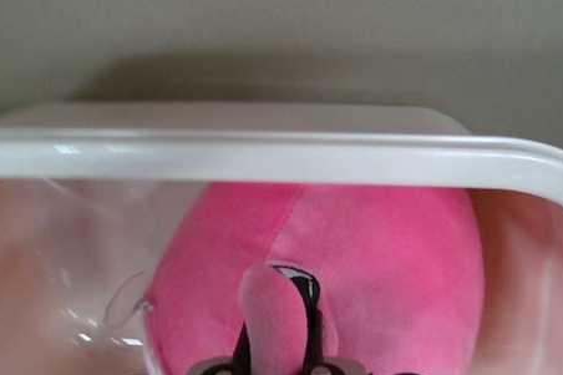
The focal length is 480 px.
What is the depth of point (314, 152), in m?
0.139
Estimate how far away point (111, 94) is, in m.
0.278
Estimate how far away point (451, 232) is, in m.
0.196
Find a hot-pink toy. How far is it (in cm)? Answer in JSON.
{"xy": [391, 252], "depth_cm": 18.2}
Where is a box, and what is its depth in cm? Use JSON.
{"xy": [51, 202], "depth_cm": 30.0}
